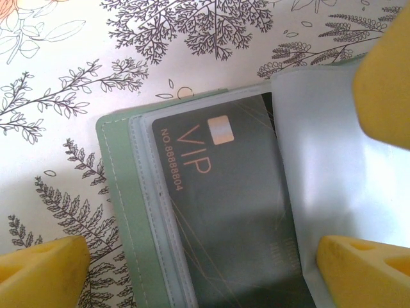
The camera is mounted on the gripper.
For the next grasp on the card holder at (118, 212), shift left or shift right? It's left for the card holder at (118, 212).
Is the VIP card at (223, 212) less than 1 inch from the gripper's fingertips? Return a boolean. True
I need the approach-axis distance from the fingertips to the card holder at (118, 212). Approx. 0.6 centimetres.
